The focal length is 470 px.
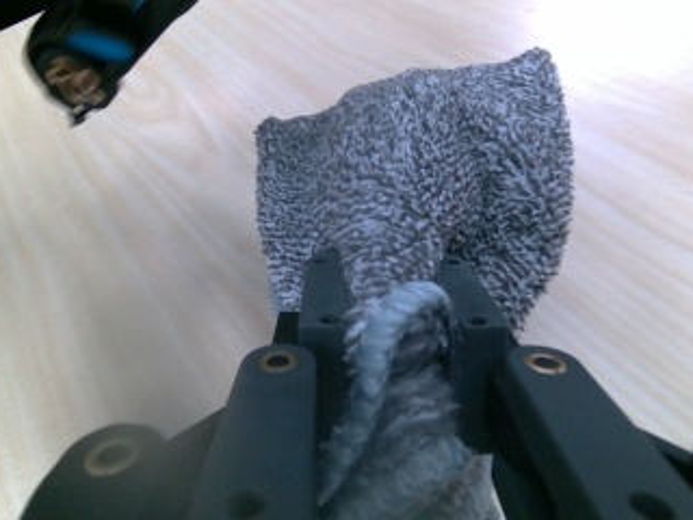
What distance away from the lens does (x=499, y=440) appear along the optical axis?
0.075 meters

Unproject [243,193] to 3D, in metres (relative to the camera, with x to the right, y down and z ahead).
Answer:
(-0.053, -0.034, 0.242)

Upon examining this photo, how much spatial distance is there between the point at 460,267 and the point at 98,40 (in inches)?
4.56

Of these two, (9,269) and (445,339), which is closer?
(445,339)

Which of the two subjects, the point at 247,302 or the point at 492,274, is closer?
the point at 492,274

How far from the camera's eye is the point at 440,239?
0.349ft

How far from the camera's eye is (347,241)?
0.101m

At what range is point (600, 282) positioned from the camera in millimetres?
186

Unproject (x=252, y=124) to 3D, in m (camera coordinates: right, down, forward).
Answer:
(-0.055, -0.079, 0.272)

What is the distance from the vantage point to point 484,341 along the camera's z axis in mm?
78

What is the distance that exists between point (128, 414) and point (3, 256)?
0.129 metres

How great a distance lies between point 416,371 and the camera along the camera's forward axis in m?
0.087

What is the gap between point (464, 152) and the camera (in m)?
0.121

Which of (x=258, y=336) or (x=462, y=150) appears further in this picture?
(x=258, y=336)

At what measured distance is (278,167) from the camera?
0.154 meters

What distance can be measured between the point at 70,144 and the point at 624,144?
12.30 inches

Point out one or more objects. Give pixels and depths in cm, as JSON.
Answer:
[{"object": "grey fuzzy cloth", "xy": [425, 176], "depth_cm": 11.0}]

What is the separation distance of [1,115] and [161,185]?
16.5 centimetres
